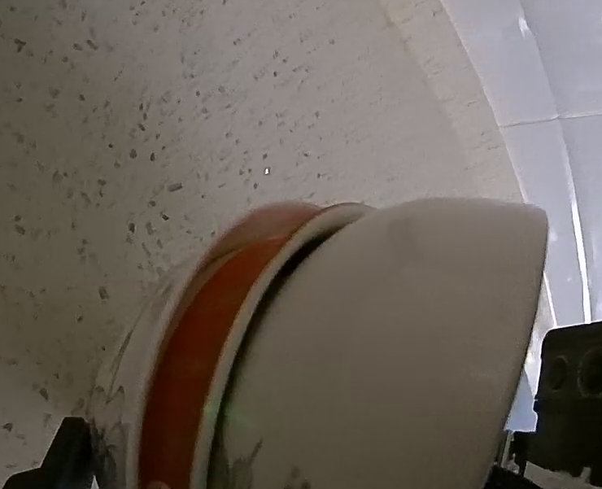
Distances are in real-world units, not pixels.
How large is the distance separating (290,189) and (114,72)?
0.278 feet

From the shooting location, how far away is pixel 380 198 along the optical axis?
25.8 cm

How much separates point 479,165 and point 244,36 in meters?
0.288

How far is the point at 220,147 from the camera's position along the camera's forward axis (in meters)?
0.164

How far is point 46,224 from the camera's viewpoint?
0.113 m

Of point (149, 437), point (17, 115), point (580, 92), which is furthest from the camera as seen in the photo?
point (580, 92)

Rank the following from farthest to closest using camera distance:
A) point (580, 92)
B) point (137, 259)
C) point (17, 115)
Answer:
point (580, 92)
point (137, 259)
point (17, 115)

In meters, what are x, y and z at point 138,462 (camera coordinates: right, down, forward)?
(-0.024, 0.034, 0.070)

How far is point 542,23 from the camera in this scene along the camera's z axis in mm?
277

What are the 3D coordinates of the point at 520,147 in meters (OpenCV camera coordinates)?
(0.189, -0.083, 0.392)

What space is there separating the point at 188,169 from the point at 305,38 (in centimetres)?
10.1

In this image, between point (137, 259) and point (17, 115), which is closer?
point (17, 115)

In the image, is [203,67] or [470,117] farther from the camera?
[470,117]

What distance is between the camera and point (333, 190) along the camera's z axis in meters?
0.221

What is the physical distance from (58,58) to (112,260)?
0.058 metres

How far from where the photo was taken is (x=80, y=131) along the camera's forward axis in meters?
0.122

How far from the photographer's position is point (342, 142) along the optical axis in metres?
0.231

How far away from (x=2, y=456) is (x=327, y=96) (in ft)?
0.634

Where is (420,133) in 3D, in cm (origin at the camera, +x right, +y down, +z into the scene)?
(8.0, -7.2, 31.6)

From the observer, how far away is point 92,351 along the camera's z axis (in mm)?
120

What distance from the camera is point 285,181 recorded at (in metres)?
0.193

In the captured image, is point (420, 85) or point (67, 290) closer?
point (67, 290)

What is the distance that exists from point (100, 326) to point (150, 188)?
4.3 centimetres
